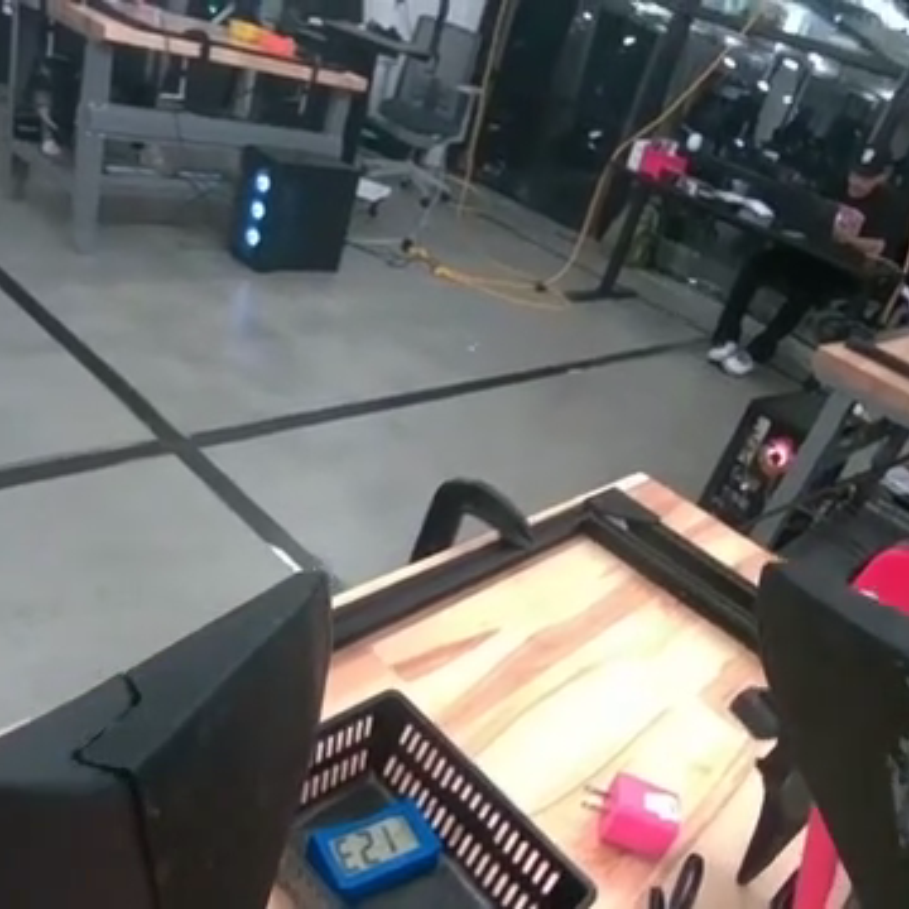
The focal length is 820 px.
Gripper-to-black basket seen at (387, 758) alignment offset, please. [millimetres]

65 mm to the left and 267 mm down.

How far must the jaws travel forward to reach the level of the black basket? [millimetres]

289 mm forward.

